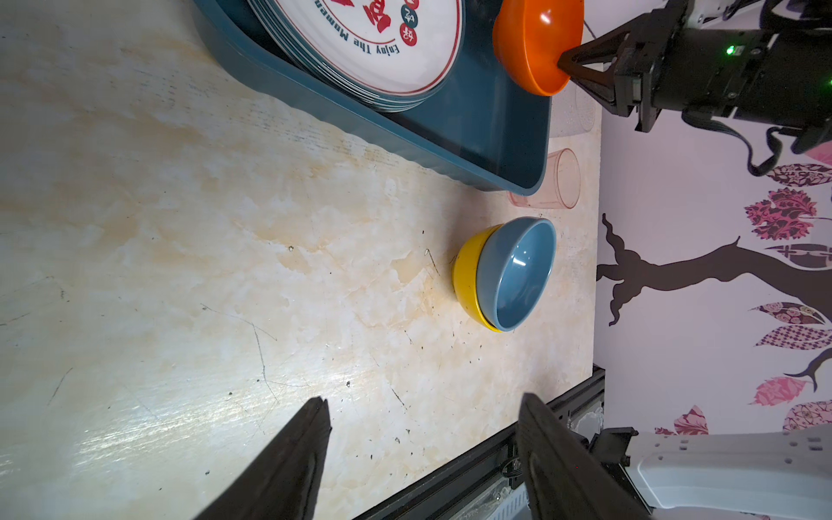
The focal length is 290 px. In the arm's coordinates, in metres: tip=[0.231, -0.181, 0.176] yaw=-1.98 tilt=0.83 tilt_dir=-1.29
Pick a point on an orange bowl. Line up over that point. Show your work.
Orange bowl: pixel (538, 27)
Where the gripper would land: (273, 324)
Gap right in the picture ≈ 0.233 m
Gap up in the picture ≈ 0.273 m
Picture right, in the arm's axes = (cos(yaw), sin(yaw)) = (cos(-1.98), sin(-1.98)) = (-0.398, -0.917)
Picture up, in the arm's axes = (-sin(yaw), cos(yaw)) = (0.917, -0.398)
Move = gap right × picture right + gap up × picture up = 0.233 × (-0.398, -0.917) + 0.273 × (0.917, -0.398) = (0.158, -0.322) m
New position = tip + move = (0.231, -0.181) + (0.158, -0.322) = (0.389, -0.503) m
Length of the move = √(0.158² + (-0.322)²) = 0.359 m
Already lined up (within 0.02 m)? 0.359 ≥ 0.02, so no
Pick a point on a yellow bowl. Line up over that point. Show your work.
Yellow bowl: pixel (466, 262)
Where the gripper would land: (273, 324)
Gap right in the picture ≈ 0.174 m
Gap up in the picture ≈ 0.042 m
Picture right, in the arm's axes = (cos(yaw), sin(yaw)) = (cos(-1.98), sin(-1.98)) = (-0.398, -0.917)
Picture up, in the arm's axes = (-sin(yaw), cos(yaw)) = (0.917, -0.398)
Move = gap right × picture right + gap up × picture up = 0.174 × (-0.398, -0.917) + 0.042 × (0.917, -0.398) = (-0.031, -0.176) m
New position = tip + move = (0.231, -0.181) + (-0.031, -0.176) = (0.200, -0.357) m
Length of the move = √((-0.031)² + (-0.176)²) = 0.179 m
Already lined up (within 0.02 m)? 0.179 ≥ 0.02, so no
